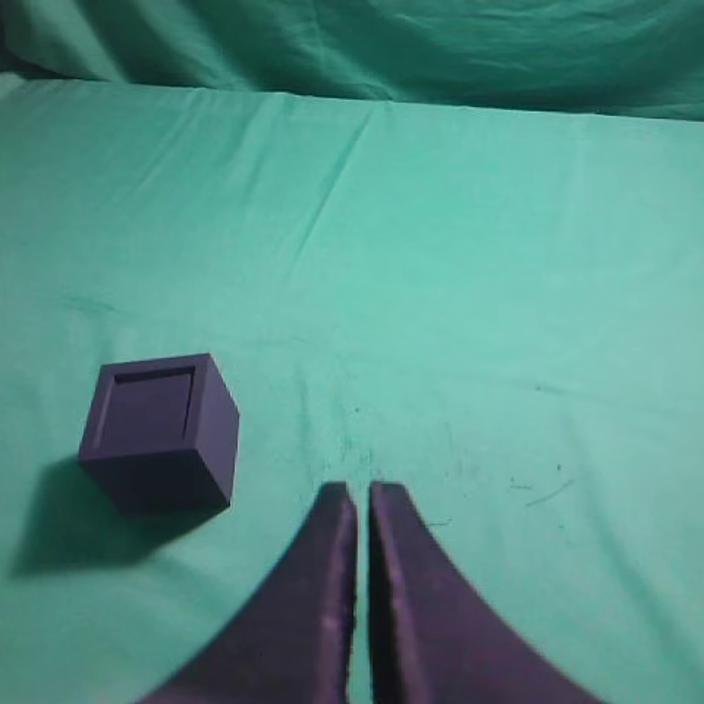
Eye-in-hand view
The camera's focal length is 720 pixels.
For the part of the green cloth at (x=549, y=321) to be kept by the crop, which half of the frame should be trimmed off, left or right?
Answer:
left
With x increasing rightward, is the step dx from the image centre to the green cloth at (x=549, y=321) positive?
Answer:
yes
Of the two sideways gaps around the smaller dark purple cube at (x=160, y=431), is the gap to the left border the smaller one?
Answer:
yes
